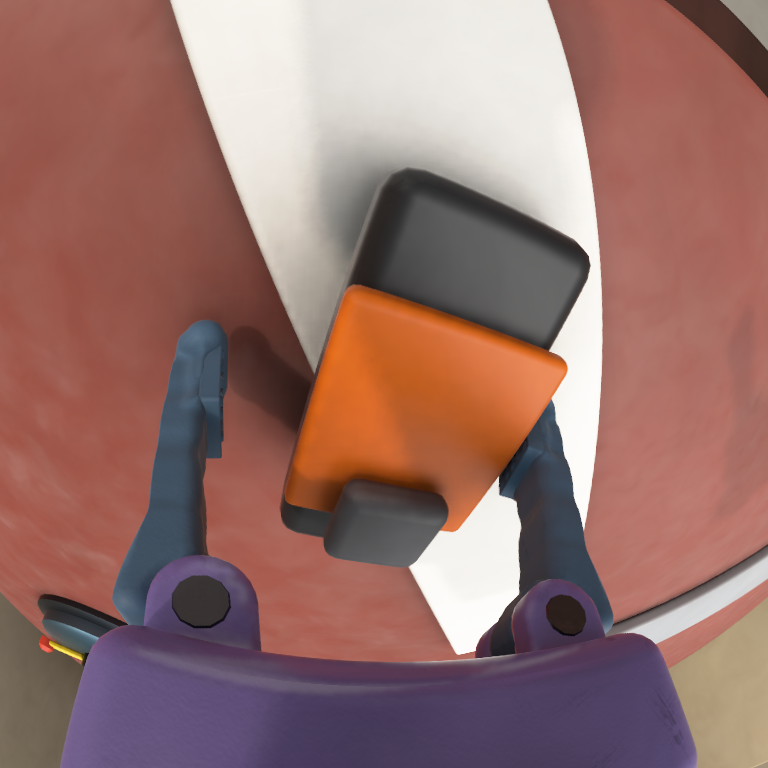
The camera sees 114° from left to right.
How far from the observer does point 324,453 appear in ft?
0.33

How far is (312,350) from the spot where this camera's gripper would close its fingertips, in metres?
0.02

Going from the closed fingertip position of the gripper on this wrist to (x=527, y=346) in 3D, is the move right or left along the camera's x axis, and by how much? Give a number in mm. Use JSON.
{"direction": "right", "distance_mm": 40}

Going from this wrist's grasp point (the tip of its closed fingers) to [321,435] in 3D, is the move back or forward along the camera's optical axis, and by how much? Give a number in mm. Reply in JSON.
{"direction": "back", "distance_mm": 38}

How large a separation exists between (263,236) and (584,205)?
102 millimetres

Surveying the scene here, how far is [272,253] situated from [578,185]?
9.9cm

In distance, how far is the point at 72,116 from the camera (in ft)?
0.28

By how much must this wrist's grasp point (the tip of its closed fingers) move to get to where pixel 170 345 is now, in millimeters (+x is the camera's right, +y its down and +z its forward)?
(-82, -15, 3)

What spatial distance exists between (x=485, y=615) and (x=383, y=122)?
31.2cm

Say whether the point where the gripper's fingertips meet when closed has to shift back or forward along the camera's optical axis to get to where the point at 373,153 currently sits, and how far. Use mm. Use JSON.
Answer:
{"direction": "back", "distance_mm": 41}

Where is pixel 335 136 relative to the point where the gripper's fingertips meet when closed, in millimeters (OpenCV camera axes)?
(-9, -69, -44)

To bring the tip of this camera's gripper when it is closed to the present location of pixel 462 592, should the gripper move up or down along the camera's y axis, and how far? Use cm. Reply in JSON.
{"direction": "down", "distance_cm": 13.9}

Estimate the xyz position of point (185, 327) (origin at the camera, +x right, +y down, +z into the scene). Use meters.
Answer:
(-0.077, -0.022, 0.135)

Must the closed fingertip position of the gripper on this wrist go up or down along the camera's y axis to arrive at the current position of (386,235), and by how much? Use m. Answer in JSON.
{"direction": "up", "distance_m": 0.033}

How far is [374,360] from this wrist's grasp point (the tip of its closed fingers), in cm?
4.9

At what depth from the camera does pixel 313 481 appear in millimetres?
107

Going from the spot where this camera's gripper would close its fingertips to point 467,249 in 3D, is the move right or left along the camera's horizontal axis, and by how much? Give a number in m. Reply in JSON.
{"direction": "right", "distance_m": 0.023}

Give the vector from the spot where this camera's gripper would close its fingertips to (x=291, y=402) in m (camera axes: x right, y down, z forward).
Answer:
(-0.034, 0.008, 0.021)

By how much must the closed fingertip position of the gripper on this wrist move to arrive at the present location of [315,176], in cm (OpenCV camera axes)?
(-1.5, -5.9, -3.8)

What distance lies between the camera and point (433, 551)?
196mm
